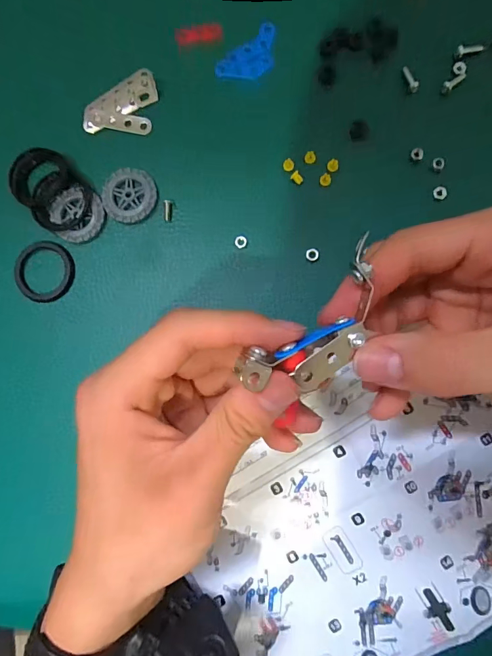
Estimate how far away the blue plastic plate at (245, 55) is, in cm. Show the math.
Endpoints: (216, 77), (275, 26)
Real span ≈ 4.8 cm
Span in pixels = √((275 − 216)² + (77 − 26)²) = 78 px
Focal length ≈ 410 px
Distance from the camera = focal length × real span / span in pixels = 410 × 4.8 / 78 = 25.2 cm
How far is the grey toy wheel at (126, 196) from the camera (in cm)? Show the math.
Endpoints: (101, 195), (158, 195)
Real span ≈ 3.5 cm
Span in pixels = 158 − 101 = 57 px
Distance from the camera = focal length × real span / span in pixels = 410 × 3.5 / 57 = 25.2 cm
